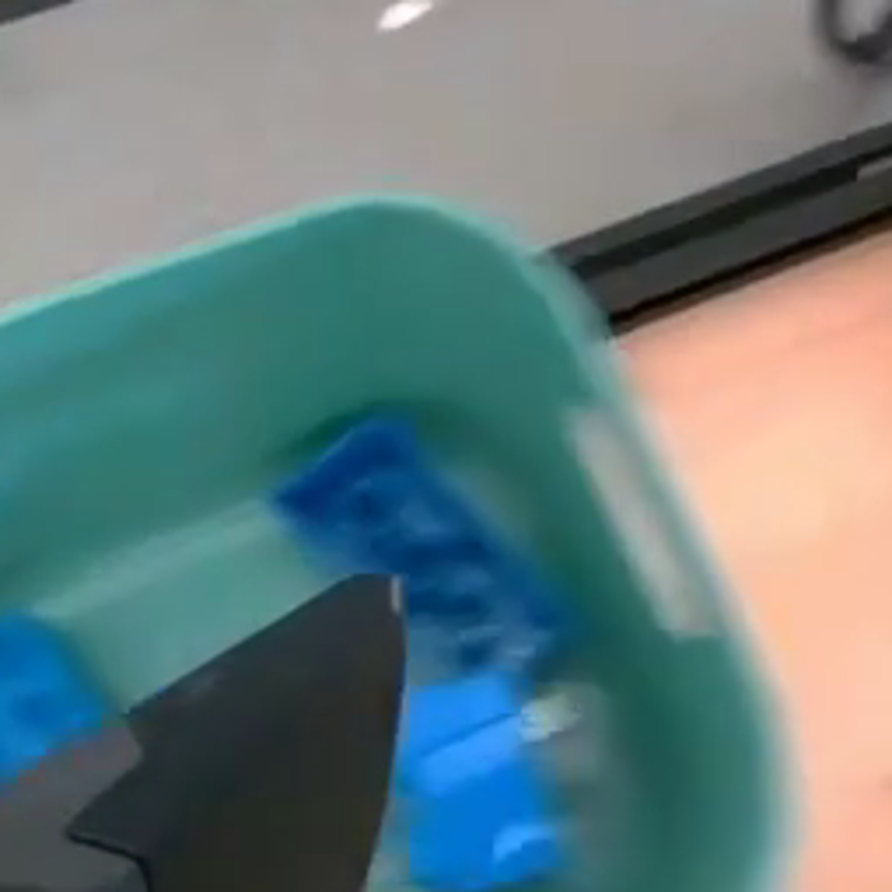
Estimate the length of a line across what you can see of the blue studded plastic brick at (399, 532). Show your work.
True size ~ 6.6 cm
Edges: (325, 448), (524, 673)
Apparent size = sqrt((524 - 325)**2 + (673 - 448)**2) = 300 px
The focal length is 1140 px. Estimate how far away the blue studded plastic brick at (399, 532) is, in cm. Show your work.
Distance = focal length * true size / apparent size = 1140 * 6.6 / 300 = 25.1 cm
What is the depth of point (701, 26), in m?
0.327
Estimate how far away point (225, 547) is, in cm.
25.5
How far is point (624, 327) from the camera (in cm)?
27.5
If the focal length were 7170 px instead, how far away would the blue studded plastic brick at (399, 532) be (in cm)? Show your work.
Distance = focal length * true size / apparent size = 7170 * 6.6 / 300 = 157.7 cm
